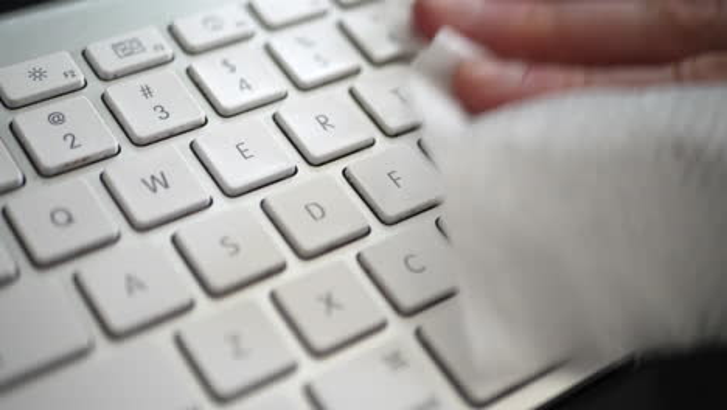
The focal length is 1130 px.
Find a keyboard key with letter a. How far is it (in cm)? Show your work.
Pixel: (134, 289)
Endpoints: (80, 284), (188, 294)
Apparent span = sqrt((188 - 80)^2 + (294 - 284)^2) = 108 px
Actual span: about 2.0 cm
Depth = focal length * actual span / apparent span = 1130 * 2.0 / 108 = 20.9 cm
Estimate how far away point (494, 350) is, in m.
0.204
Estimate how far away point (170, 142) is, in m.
0.228
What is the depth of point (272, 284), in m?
0.210
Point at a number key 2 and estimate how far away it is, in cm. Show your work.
Pixel: (64, 135)
Endpoints: (13, 129), (115, 140)
Apparent span = sqrt((115 - 13)^2 + (140 - 129)^2) = 103 px
Actual span: about 2.0 cm
Depth = focal length * actual span / apparent span = 1130 * 2.0 / 103 = 21.9 cm
